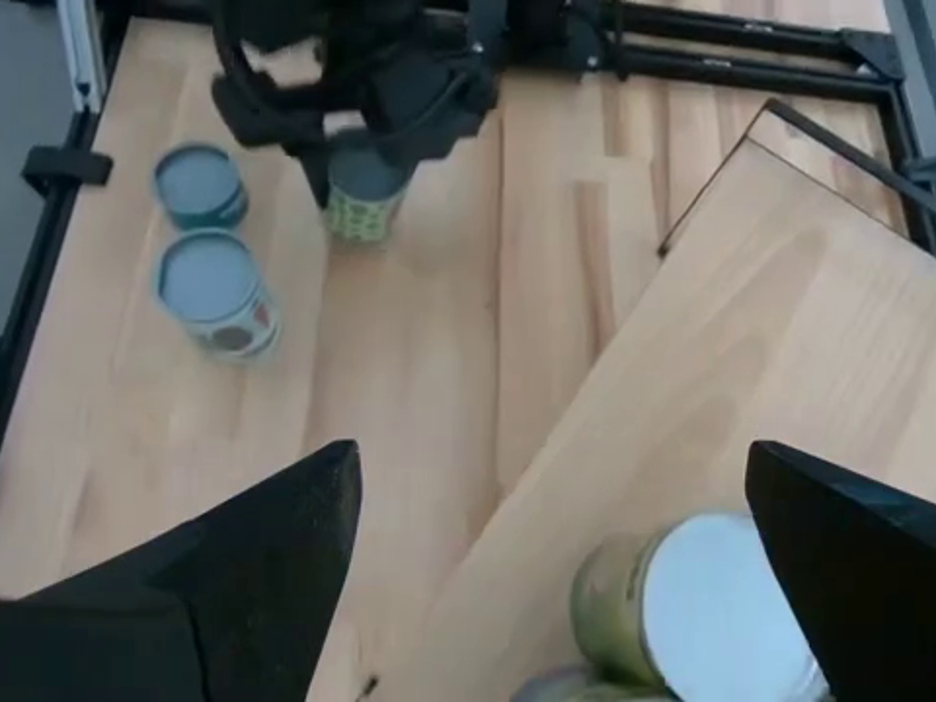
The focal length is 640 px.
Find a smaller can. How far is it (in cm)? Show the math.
Position in the image: (199, 188)
Edges: (154, 190), (242, 183)
Span in the image = √((242 − 154)² + (190 − 183)²) = 88 px
True span ≈ 6.3 cm
Distance from the camera = focal length × true span / span in the image = 640 × 6.3 / 88 = 45.8 cm
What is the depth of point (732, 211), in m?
0.390
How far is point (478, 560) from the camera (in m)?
0.296
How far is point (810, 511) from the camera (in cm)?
8.9
